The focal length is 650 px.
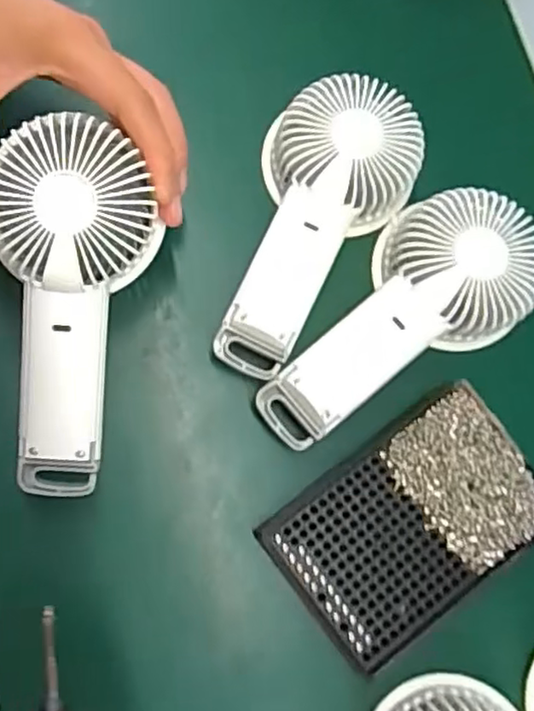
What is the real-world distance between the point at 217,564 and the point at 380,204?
0.219m

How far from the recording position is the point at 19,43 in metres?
0.274

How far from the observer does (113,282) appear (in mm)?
319

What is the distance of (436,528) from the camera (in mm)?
361

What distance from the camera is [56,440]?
11.89 inches

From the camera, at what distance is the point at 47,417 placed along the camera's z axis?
300 millimetres

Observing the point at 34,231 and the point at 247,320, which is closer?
the point at 34,231

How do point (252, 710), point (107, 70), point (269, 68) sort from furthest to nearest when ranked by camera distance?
point (269, 68)
point (252, 710)
point (107, 70)

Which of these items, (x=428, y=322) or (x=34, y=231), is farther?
(x=428, y=322)

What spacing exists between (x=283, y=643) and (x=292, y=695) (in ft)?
0.082

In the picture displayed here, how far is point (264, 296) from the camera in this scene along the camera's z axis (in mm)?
352

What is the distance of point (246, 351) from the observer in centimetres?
35.9

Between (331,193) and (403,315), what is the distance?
7.7cm

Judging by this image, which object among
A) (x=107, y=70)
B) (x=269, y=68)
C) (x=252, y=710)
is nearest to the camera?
(x=107, y=70)

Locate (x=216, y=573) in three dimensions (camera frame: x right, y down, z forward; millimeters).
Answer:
(-30, 119, 359)

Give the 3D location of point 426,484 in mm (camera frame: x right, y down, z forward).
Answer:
(81, 68, 362)

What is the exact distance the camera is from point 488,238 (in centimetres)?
36.4

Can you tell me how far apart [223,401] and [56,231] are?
0.143 m

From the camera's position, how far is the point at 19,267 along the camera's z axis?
28.5 cm

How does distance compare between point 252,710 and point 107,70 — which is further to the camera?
point 252,710

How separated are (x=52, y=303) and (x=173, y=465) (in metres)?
0.121

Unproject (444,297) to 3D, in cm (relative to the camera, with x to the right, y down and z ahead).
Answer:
(9.0, -3.2, 36.1)
